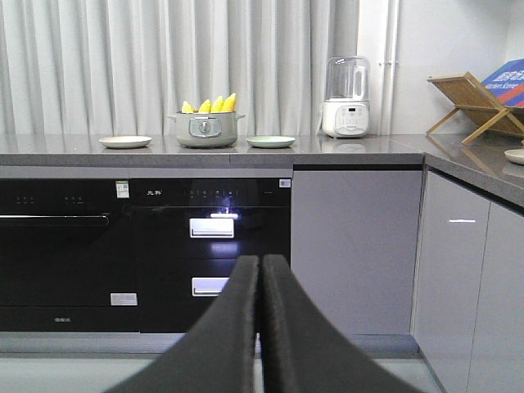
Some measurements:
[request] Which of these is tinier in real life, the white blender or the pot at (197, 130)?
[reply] pot
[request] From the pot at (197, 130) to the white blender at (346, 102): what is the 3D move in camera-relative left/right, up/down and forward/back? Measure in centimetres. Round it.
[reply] right: 62, up: 17 and forward: 32
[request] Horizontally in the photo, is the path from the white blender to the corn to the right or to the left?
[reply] left
